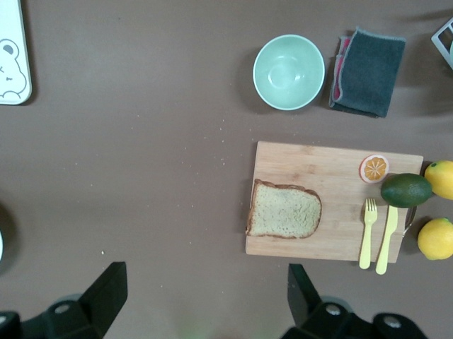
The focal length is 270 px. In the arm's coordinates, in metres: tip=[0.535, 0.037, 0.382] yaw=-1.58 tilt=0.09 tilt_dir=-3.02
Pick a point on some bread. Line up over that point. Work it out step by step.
Bread: pixel (285, 211)
Going straight down, the gripper lands at: (218, 161)
Error right in the picture ≈ 0.129 m
Error up in the picture ≈ -0.097 m
Picture right, in the arm's axes = (cos(yaw), sin(yaw)) = (cos(-1.58), sin(-1.58)) = (-0.009, -1.000)
Picture up, in the arm's axes = (-sin(yaw), cos(yaw)) = (1.000, -0.009)
Move = error right × picture right + error up × picture up = 0.129 × (-0.009, -1.000) + (-0.097) × (1.000, -0.009) = (-0.098, -0.128) m
Goal = tip + move = (0.535, 0.037) + (-0.098, -0.128) = (0.437, -0.091) m
Length of the move = √((-0.098)² + (-0.128)²) = 0.161 m
Lined up already (within 0.02 m)? 0.161 ≥ 0.02, so no
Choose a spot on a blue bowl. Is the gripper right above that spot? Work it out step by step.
Blue bowl: pixel (288, 67)
Going straight down, the gripper lands at: (218, 161)
Error right in the picture ≈ 0.128 m
Error up in the picture ≈ 0.172 m
Picture right, in the arm's axes = (cos(yaw), sin(yaw)) = (cos(-1.58), sin(-1.58)) = (-0.009, -1.000)
Picture up, in the arm's axes = (-sin(yaw), cos(yaw)) = (1.000, -0.009)
Move = error right × picture right + error up × picture up = 0.128 × (-0.009, -1.000) + 0.172 × (1.000, -0.009) = (0.171, -0.130) m
Goal = tip + move = (0.535, 0.037) + (0.171, -0.130) = (0.706, -0.093) m
Length of the move = √(0.171² + (-0.130)²) = 0.215 m
Lined up (within 0.02 m)? 0.215 ≥ 0.02, so no
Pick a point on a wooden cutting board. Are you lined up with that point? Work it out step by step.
Wooden cutting board: pixel (326, 169)
Going straight down, the gripper lands at: (218, 161)
Error right in the picture ≈ 0.211 m
Error up in the picture ≈ -0.018 m
Picture right, in the arm's axes = (cos(yaw), sin(yaw)) = (cos(-1.58), sin(-1.58)) = (-0.009, -1.000)
Picture up, in the arm's axes = (-sin(yaw), cos(yaw)) = (1.000, -0.009)
Move = error right × picture right + error up × picture up = 0.211 × (-0.009, -1.000) + (-0.018) × (1.000, -0.009) = (-0.020, -0.211) m
Goal = tip + move = (0.535, 0.037) + (-0.020, -0.211) = (0.515, -0.174) m
Length of the move = √((-0.020)² + (-0.211)²) = 0.212 m
Lined up (within 0.02 m)? 0.212 ≥ 0.02, so no
